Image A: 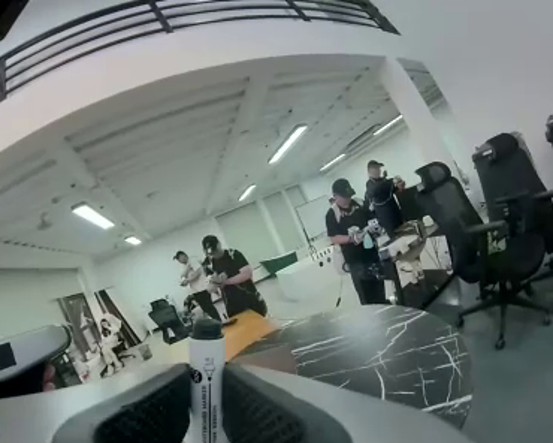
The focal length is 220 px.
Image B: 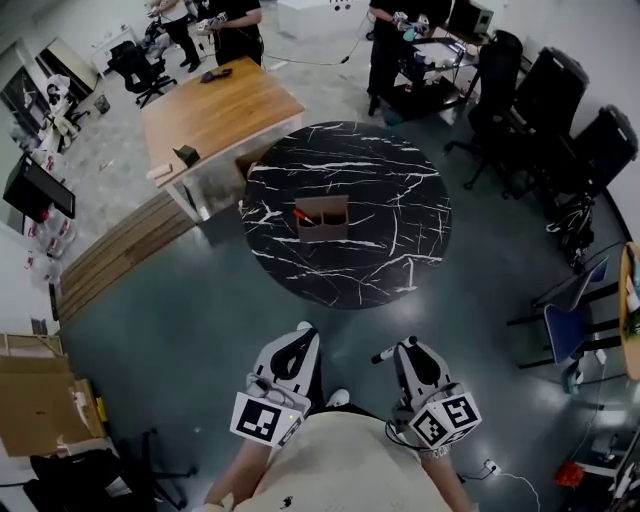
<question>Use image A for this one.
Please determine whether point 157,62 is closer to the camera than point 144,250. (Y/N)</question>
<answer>Y</answer>
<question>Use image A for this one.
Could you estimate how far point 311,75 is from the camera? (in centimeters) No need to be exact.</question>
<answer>266 cm</answer>
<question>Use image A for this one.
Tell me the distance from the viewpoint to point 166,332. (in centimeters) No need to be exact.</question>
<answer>309 cm</answer>
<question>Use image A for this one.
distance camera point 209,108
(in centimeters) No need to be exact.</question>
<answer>230 cm</answer>
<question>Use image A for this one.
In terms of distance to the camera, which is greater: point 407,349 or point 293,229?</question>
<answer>Point 293,229</answer>
